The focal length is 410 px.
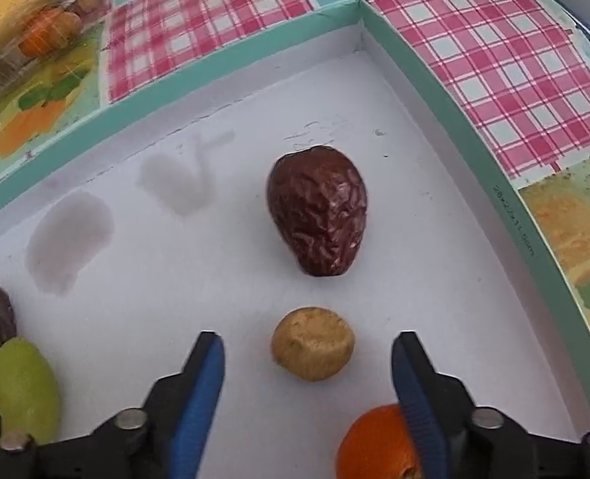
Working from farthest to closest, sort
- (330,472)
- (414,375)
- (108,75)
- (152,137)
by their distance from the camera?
(108,75), (152,137), (330,472), (414,375)

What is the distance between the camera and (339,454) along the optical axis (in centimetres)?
11.0

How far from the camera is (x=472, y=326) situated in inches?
5.20

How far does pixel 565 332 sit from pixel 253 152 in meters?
0.141

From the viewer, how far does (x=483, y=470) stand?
0.062m

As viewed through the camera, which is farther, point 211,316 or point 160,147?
point 160,147

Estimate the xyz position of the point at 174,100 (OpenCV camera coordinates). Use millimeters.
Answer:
(-55, -63, 171)

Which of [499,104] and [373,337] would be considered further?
[499,104]

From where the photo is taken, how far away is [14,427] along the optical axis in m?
0.118

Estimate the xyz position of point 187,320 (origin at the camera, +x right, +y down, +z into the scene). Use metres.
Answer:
(-0.042, 0.032, 0.152)

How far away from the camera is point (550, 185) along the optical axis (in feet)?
0.478

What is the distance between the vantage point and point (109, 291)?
163 millimetres

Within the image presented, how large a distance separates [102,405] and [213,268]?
0.253 feet

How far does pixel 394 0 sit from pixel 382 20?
55 millimetres

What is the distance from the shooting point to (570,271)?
5.22 inches

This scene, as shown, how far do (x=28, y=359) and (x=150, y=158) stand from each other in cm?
10.7

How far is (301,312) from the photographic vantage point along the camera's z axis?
0.421ft

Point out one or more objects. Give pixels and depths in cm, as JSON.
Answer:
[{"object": "small tan fruit", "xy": [312, 342], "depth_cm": 12.2}, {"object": "tray", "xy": [445, 101], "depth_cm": 13.4}]
